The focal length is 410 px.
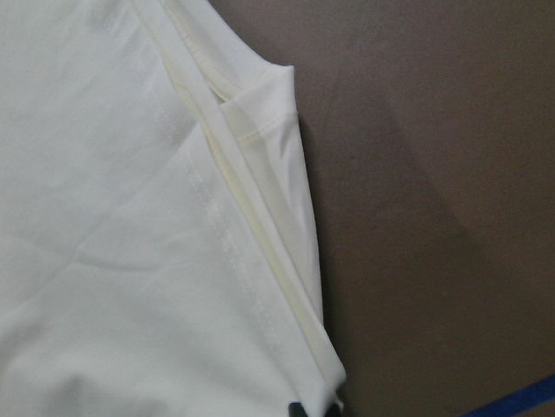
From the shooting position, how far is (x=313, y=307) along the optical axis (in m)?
0.176

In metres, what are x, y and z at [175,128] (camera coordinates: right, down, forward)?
(-0.055, -0.044, 0.222)

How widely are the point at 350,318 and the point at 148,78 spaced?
0.169m

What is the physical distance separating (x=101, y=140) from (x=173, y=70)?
0.058 metres

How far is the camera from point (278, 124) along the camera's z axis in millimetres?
210

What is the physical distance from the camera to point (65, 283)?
244 millimetres

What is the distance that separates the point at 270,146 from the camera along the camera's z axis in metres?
0.210

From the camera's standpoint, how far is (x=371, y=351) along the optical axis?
206mm

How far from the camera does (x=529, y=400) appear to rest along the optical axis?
0.628 ft

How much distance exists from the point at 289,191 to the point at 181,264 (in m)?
0.072

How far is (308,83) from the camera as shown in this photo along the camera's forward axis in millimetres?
212

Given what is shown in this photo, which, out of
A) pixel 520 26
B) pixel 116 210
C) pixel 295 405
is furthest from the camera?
pixel 116 210

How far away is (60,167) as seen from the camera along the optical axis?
0.786 feet

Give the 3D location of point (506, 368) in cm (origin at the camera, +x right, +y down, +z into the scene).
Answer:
(10.9, 7.6, 19.3)

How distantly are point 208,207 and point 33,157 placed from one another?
116mm

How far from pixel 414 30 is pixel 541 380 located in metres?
0.178

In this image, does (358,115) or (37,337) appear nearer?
(358,115)

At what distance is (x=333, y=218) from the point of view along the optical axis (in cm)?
20.9

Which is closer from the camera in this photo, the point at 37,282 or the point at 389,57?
the point at 389,57

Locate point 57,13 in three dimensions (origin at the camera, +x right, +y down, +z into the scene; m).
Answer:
(-0.128, -0.113, 0.235)

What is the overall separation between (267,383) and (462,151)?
0.145 meters

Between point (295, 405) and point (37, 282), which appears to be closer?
point (295, 405)

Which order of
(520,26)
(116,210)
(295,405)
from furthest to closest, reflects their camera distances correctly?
1. (116,210)
2. (520,26)
3. (295,405)
